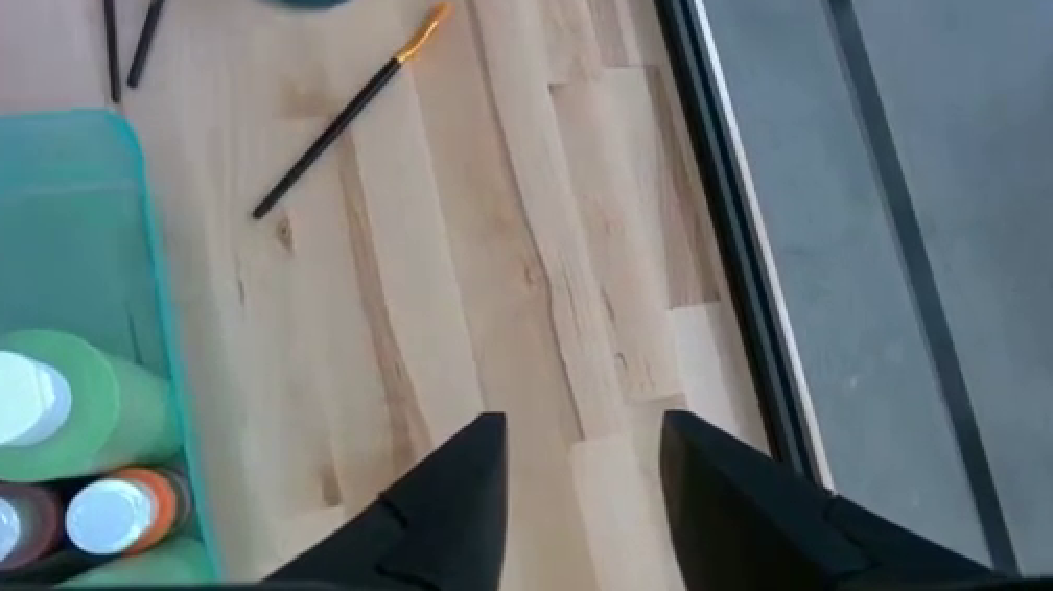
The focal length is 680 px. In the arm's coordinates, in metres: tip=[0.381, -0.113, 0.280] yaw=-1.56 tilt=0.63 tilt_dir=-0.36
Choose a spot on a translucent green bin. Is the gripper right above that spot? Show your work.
Translucent green bin: pixel (17, 241)
Spot straight below the gripper: (421, 475)
Gap right in the image ≈ -0.211 m
Gap up in the image ≈ 0.113 m
Image right, in the arm's axes = (cos(yaw), sin(yaw)) = (cos(-1.56), sin(-1.56)) = (0.011, -1.000)
Image up, in the arm's axes = (-sin(yaw), cos(yaw)) = (1.000, 0.011)
Move = gap right × image right + gap up × image up = -0.211 × (0.011, -1.000) + 0.113 × (1.000, 0.011) = (0.111, 0.212) m
Target = tip + move = (0.381, -0.113) + (0.111, 0.212) = (0.492, 0.099) m
Length of the move = √(0.111² + 0.212²) = 0.239 m
Lined up (within 0.02 m)? 0.239 ≥ 0.02, so no
